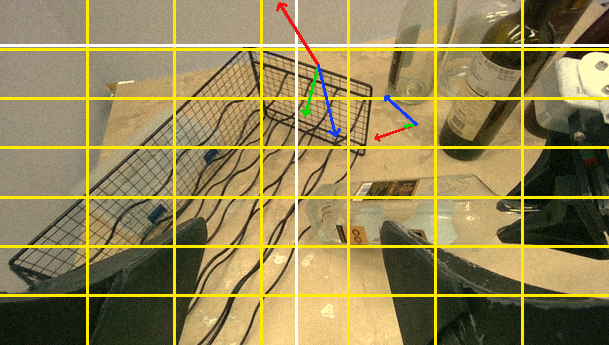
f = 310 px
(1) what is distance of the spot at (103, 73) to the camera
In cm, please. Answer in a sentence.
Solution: It's roughly 64.3 cm from the lens.
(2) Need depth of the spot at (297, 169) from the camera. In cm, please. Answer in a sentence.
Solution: Its depth is about 50.0 cm.
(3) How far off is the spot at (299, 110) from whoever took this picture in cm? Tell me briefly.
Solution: Roughly 57.7 cm.
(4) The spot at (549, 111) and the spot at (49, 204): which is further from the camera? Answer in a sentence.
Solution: I think the spot at (49, 204).
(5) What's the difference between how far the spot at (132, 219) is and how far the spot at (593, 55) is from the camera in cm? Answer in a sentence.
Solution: Depth difference is 22.1 cm.
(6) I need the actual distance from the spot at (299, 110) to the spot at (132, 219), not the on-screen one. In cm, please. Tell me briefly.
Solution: Somewhere around 32.8 cm.
